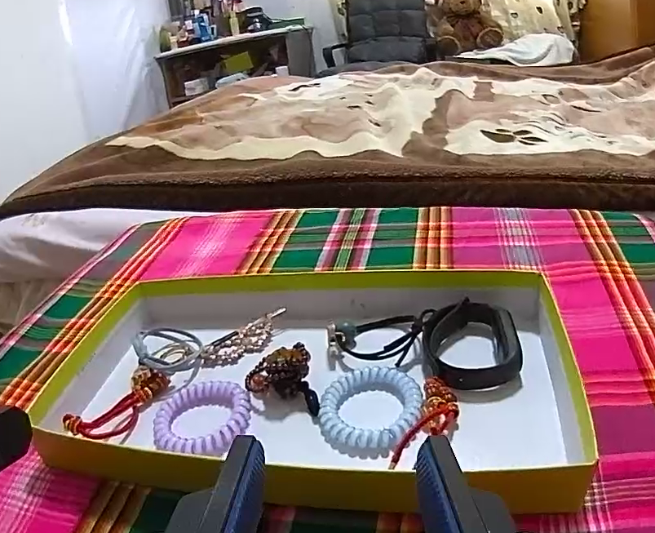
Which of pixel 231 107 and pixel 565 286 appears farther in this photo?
pixel 231 107

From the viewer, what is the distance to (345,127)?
39.54 inches

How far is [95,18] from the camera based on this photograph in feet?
6.146

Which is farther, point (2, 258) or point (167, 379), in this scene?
point (2, 258)

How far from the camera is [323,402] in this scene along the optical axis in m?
0.246

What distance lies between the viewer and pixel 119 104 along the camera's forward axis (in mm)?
2103

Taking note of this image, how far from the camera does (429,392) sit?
23.7cm

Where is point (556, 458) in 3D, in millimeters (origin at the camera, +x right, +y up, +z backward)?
(106, -86, -202)

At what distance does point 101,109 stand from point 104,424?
2.085m

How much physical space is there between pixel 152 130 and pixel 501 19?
80.48 inches

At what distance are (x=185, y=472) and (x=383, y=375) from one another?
114 millimetres

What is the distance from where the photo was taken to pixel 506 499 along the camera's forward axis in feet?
0.569

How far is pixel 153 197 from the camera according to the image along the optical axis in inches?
27.17

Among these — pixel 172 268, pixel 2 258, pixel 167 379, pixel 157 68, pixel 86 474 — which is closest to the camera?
pixel 86 474

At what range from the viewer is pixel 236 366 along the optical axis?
11.53 inches

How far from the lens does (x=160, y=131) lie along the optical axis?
1014mm

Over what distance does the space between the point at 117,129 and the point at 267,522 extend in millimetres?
2234

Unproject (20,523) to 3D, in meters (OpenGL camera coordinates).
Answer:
(-0.161, -0.127, -0.199)

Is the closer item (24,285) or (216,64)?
(24,285)

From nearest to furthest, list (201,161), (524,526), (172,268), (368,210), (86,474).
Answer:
(524,526) → (86,474) → (172,268) → (368,210) → (201,161)

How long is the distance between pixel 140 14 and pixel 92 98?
2.048ft

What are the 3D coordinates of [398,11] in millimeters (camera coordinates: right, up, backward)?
(348, 1302, -2304)

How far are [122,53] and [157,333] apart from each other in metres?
2.241
